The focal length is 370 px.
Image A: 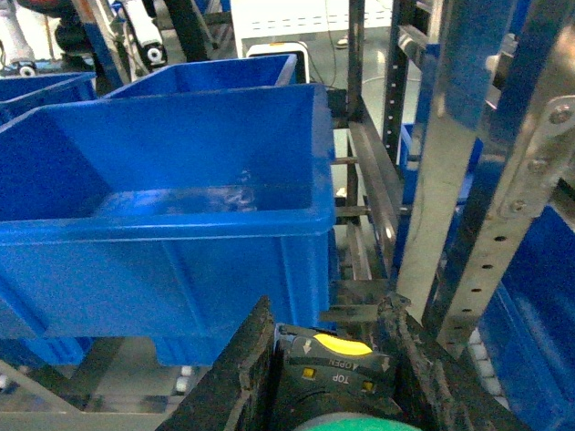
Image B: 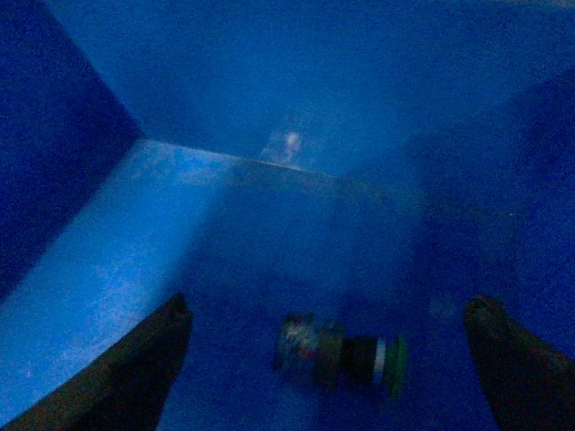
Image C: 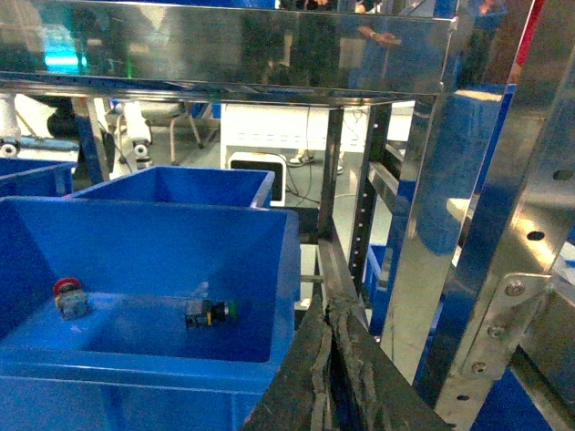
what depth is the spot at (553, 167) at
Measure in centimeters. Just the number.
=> 24.3
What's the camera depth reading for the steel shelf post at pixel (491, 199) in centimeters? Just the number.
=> 28.5
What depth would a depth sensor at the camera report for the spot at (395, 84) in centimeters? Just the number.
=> 18.8
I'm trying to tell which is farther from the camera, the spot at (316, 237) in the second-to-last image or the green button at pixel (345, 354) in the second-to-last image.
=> spot at (316, 237) in the second-to-last image
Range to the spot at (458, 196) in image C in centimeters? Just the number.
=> 21.9
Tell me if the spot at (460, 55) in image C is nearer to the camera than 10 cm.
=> no
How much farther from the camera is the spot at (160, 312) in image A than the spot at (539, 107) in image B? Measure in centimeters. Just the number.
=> 12.0
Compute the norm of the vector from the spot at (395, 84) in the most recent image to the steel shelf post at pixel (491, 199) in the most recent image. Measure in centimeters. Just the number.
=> 15.3
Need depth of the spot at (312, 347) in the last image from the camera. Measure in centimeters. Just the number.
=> 7.6
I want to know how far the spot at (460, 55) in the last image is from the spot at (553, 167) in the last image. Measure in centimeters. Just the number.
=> 12.1
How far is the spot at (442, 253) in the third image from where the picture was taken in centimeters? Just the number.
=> 24.1
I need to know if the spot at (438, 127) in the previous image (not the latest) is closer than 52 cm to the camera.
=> yes
